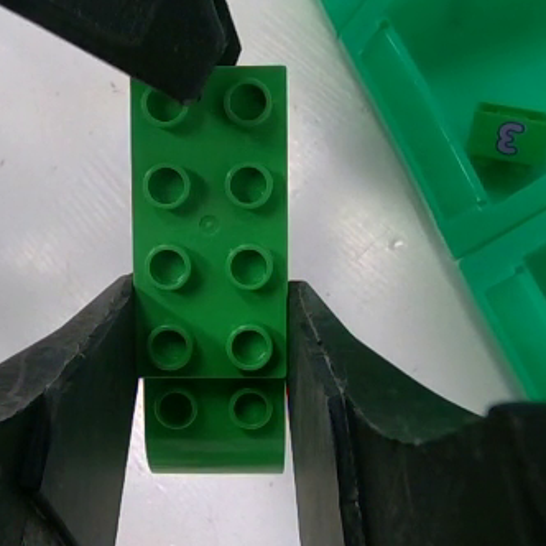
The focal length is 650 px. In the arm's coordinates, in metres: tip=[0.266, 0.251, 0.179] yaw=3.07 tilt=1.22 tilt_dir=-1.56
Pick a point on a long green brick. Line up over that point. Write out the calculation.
Long green brick: pixel (211, 201)
Where the gripper would land: (213, 293)
Gap right in the image ≈ 0.008 m
Gap up in the image ≈ 0.011 m
Image right, in the arm's axes = (cos(yaw), sin(yaw)) = (cos(3.07), sin(3.07)) = (-0.997, 0.072)
Image up, in the arm's axes = (-sin(yaw), cos(yaw)) = (-0.072, -0.997)
Move = gap right · image right + gap up · image up = 0.008 · (-0.997, 0.072) + 0.011 · (-0.072, -0.997) = (-0.009, -0.010) m
New position = tip + move = (0.266, 0.251) + (-0.009, -0.010) = (0.257, 0.241) m
Length of the move = √((-0.009)² + (-0.010)²) = 0.013 m
Lined up before moving (within 0.02 m)? 0.013 < 0.02, so yes
